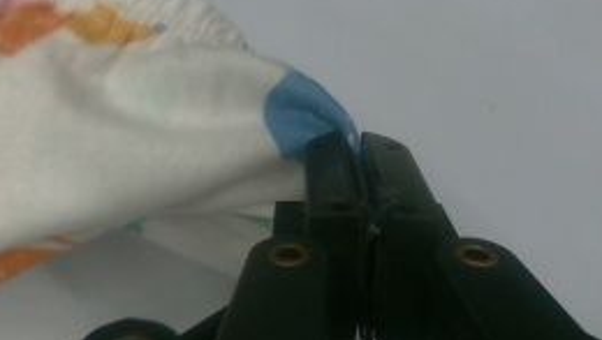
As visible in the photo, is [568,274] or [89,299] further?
[568,274]

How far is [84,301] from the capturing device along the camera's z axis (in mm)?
148

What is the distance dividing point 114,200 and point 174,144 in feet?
0.05

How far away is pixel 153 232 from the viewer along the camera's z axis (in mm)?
151

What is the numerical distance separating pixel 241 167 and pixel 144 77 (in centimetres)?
2.7

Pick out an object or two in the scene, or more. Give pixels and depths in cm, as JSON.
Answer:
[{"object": "garment", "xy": [45, 139], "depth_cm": 9.9}]

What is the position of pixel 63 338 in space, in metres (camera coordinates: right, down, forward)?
(-0.069, 0.049, 0.147)

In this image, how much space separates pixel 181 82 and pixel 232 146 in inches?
0.66

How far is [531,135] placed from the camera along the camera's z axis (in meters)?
0.20

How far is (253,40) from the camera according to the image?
0.21m

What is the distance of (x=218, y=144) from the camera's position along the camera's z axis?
0.329 ft

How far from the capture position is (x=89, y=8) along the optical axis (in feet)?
0.36

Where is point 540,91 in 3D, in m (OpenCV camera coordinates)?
(0.104, -0.034, 0.217)

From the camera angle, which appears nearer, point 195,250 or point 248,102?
point 248,102

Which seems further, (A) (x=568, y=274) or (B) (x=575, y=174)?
(B) (x=575, y=174)

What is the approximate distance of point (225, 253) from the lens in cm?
15.0

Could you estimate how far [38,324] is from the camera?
14.8cm

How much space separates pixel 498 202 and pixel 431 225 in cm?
12.4
